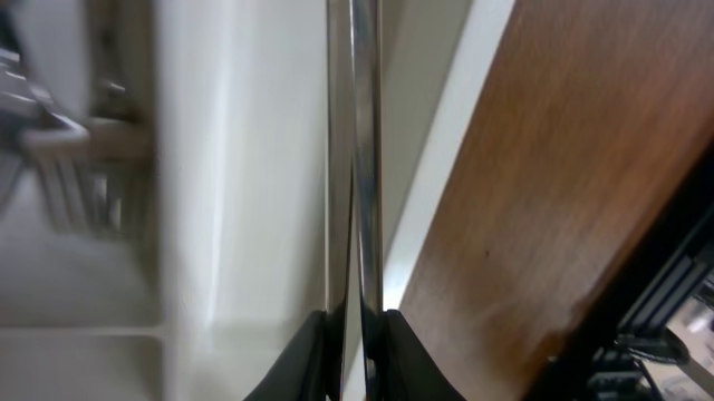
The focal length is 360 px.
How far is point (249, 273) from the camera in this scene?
22.0 cm

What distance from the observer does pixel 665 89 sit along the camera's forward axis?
0.220 meters

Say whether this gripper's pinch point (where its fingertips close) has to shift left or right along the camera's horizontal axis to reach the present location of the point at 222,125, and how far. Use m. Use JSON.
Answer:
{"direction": "left", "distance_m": 0.064}

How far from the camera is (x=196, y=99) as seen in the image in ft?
0.544

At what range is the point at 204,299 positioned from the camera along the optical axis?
8.74 inches

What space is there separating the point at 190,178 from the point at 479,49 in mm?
145

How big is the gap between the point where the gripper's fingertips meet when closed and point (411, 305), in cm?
18.6

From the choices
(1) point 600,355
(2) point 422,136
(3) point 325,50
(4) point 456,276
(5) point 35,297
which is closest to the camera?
(2) point 422,136

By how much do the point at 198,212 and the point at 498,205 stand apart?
184 millimetres

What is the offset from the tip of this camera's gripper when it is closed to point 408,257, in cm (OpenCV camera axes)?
(2.5, -0.7, 7.7)

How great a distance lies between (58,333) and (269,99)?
7.49 inches

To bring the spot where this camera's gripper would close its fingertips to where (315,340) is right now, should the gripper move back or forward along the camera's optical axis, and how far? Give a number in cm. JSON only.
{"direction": "back", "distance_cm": 1.9}

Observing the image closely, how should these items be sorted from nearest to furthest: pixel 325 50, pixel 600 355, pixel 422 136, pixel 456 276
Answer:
pixel 422 136 → pixel 325 50 → pixel 456 276 → pixel 600 355

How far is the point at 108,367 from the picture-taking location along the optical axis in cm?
23.3

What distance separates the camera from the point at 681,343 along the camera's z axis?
1.080 ft

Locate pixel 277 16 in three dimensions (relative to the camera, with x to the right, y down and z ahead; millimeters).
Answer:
(-35, -80, 156)

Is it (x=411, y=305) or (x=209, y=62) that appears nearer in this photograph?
(x=209, y=62)

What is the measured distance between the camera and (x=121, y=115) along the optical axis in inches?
6.36

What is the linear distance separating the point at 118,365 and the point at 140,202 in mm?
128

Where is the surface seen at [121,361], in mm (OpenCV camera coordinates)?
(-154, 104, 233)

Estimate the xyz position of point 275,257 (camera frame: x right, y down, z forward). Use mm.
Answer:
(-50, 34, 218)

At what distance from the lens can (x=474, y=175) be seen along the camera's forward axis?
22.4 centimetres

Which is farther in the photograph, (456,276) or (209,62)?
(456,276)

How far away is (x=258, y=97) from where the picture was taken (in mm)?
171

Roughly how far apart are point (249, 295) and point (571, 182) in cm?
22.5

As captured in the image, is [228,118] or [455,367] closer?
[228,118]

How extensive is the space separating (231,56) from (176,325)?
16.8 centimetres
